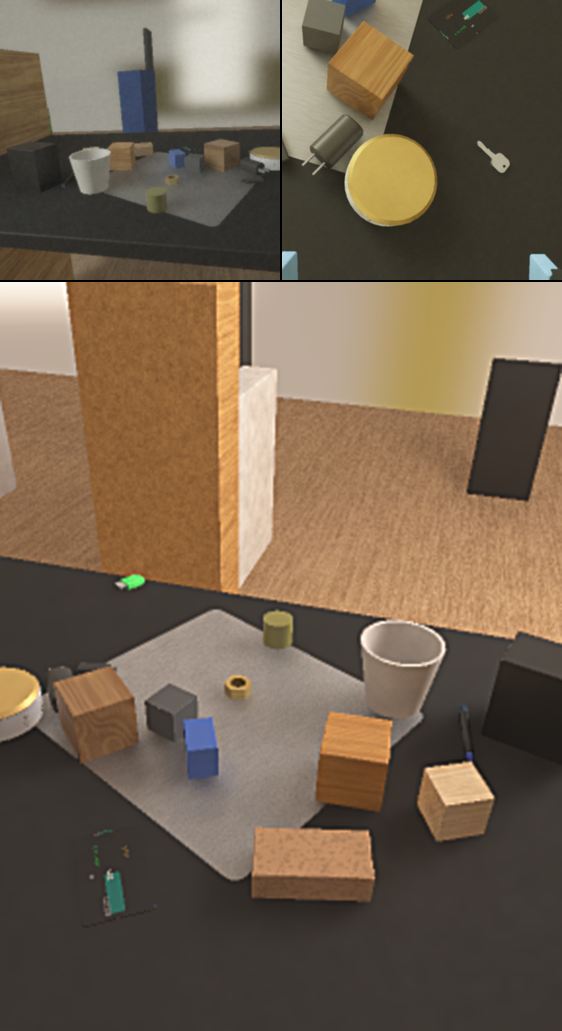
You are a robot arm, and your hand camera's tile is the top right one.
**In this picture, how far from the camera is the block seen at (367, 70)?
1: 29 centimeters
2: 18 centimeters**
1

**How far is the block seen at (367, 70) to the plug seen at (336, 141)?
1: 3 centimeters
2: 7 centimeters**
2

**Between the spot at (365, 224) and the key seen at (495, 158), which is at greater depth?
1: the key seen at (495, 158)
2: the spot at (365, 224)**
1

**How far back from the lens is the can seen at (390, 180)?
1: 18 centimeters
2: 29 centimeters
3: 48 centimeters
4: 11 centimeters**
2

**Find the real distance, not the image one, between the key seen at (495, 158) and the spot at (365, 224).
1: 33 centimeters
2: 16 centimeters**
2

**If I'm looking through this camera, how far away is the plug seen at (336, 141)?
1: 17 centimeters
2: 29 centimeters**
2

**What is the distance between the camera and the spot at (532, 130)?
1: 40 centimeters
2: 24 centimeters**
1

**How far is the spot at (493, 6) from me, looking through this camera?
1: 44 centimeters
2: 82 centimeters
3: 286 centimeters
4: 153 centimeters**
1

